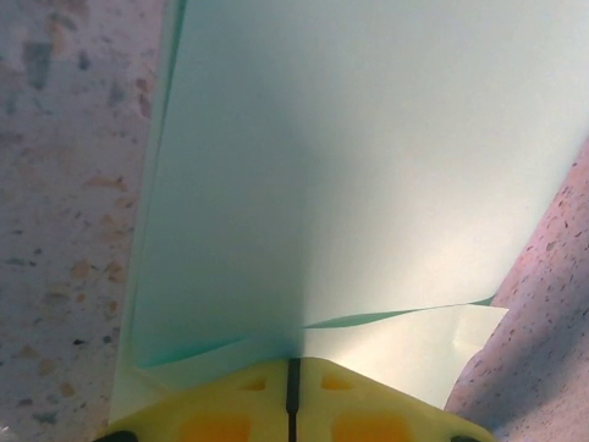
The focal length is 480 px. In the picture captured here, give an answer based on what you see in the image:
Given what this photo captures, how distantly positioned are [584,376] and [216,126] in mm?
261

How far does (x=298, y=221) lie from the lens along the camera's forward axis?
76 mm

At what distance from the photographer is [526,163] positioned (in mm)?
106

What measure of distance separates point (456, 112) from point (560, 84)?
0.101 ft

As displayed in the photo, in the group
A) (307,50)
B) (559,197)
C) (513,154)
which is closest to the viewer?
(307,50)

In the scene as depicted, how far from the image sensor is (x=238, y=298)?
0.253ft

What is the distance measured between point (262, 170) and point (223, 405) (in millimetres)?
35

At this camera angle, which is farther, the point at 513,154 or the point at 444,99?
the point at 513,154

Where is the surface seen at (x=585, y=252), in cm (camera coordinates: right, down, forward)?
(9.4, 1.0, 15.5)

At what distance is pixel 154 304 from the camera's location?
0.068 m

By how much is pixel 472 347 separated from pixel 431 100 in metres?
0.090

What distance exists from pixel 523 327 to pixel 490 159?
85 mm

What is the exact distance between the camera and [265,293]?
80mm

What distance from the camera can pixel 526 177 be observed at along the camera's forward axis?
10.9 cm

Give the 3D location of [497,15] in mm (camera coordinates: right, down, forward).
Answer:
(33, -34, 77)

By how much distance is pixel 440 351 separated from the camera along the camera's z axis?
131 mm

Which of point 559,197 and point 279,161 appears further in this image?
point 559,197

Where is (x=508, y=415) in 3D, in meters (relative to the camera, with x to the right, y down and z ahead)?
(0.090, 0.082, 0.202)

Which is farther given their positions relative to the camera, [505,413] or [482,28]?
[505,413]

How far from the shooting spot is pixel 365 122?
7.3cm

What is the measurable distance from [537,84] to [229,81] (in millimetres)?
67

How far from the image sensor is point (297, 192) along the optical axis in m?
0.073

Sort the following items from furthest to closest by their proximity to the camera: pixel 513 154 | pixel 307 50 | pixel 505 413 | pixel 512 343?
pixel 505 413 > pixel 512 343 > pixel 513 154 > pixel 307 50
